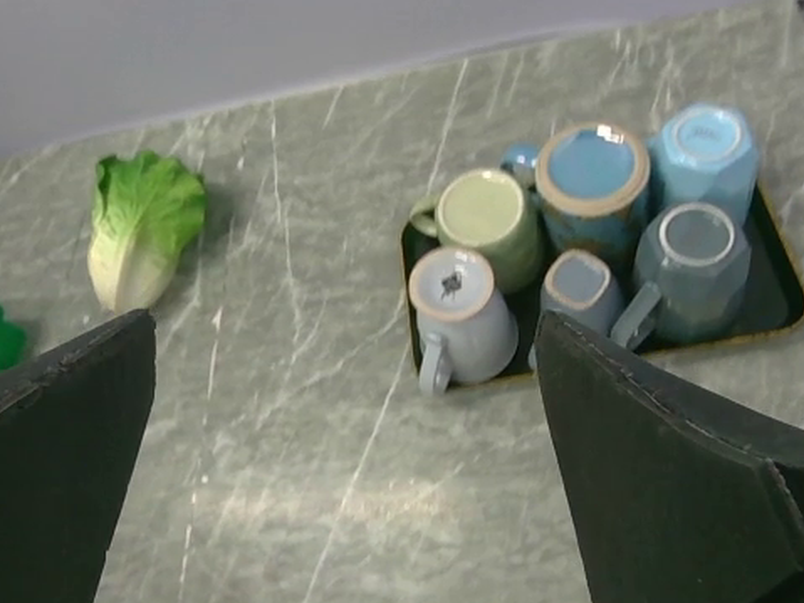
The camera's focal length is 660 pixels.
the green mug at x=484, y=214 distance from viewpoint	54.0cm
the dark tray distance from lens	52.1cm
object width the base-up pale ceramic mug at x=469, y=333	7.5cm
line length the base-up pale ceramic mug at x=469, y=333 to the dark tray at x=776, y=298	24.9cm
